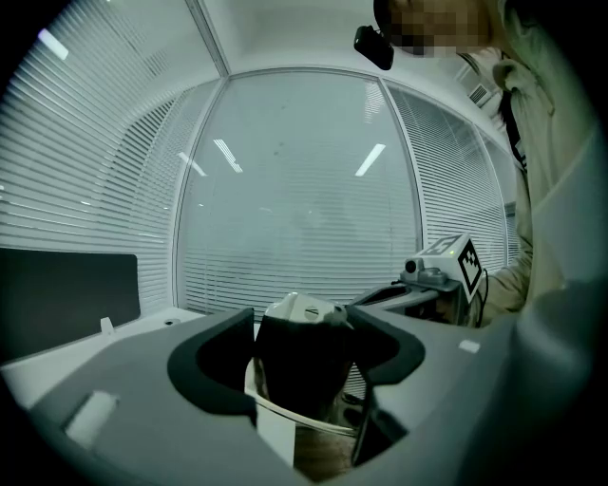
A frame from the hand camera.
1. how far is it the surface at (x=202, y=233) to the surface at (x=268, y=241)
33.4 centimeters.
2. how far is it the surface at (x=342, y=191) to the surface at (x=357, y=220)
14.9 centimeters.
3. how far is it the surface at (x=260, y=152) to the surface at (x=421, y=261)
76.4 centimeters.
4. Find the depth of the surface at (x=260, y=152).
63.4 centimeters.
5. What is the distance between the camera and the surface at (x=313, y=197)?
60.9 centimeters.
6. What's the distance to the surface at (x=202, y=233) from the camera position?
60.3 centimeters.
